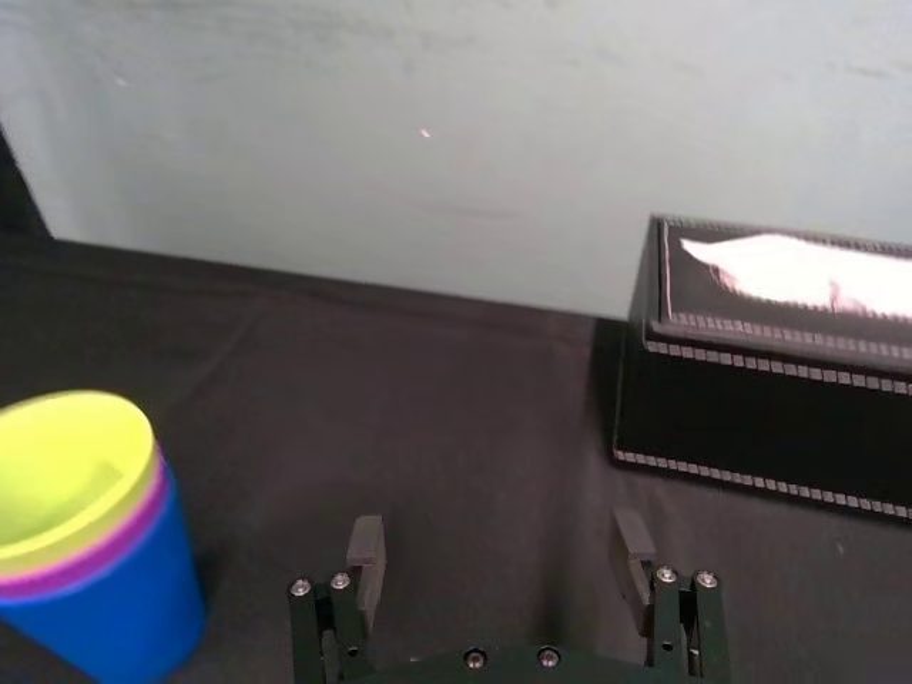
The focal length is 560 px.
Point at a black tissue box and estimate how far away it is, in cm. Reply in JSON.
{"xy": [767, 359], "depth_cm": 24.4}
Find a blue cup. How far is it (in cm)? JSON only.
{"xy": [128, 626], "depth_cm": 18.6}
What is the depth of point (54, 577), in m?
0.156
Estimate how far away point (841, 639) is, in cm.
23.6
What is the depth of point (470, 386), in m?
0.360
